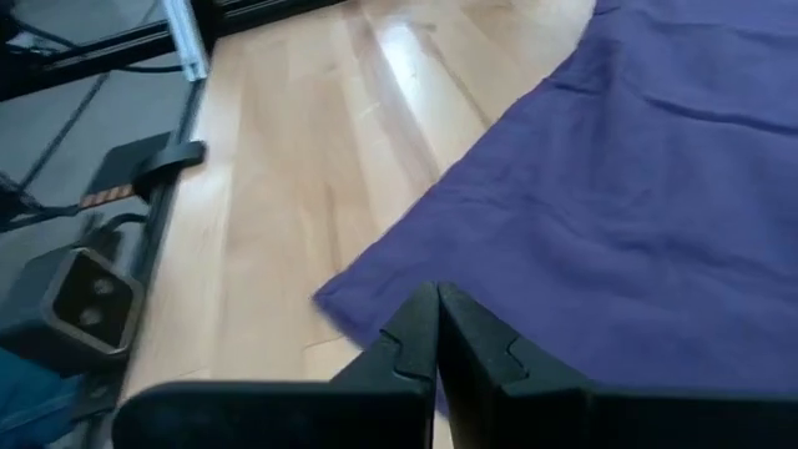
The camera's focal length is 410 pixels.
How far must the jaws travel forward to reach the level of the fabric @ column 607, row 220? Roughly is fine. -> 4 inches
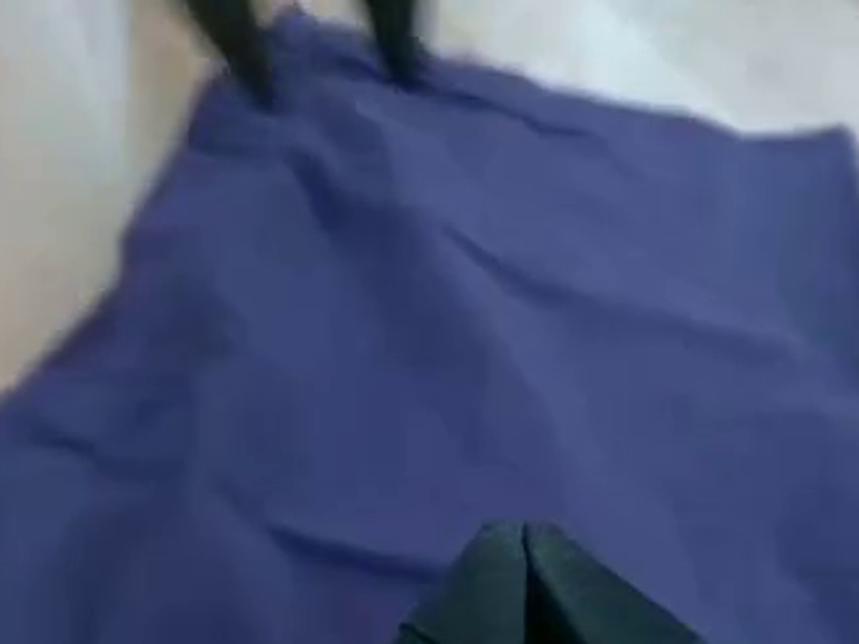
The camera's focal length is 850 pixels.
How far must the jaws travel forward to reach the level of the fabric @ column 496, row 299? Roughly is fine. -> 5 inches
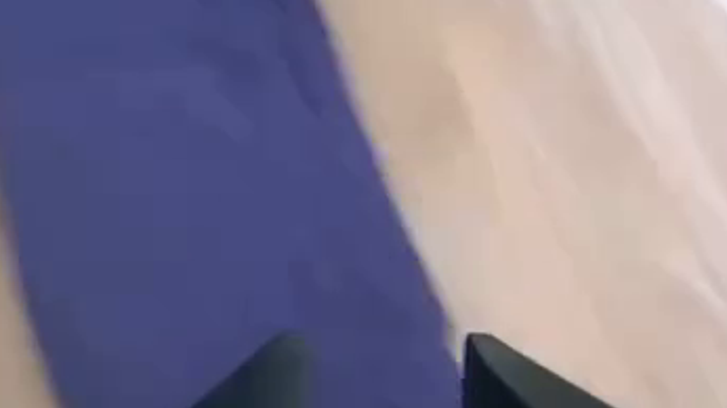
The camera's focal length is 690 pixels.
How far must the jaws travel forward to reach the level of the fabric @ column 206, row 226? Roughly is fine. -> 4 inches
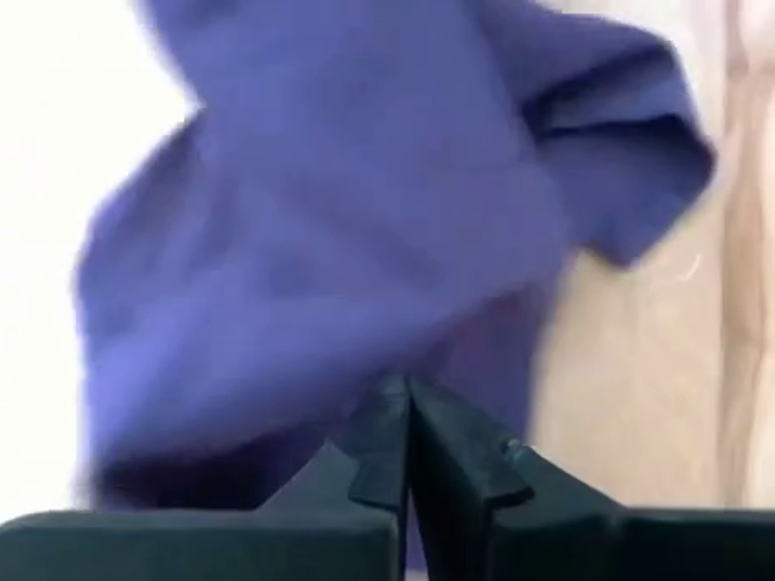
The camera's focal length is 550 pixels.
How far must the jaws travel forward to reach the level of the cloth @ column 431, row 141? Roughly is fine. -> 2 inches
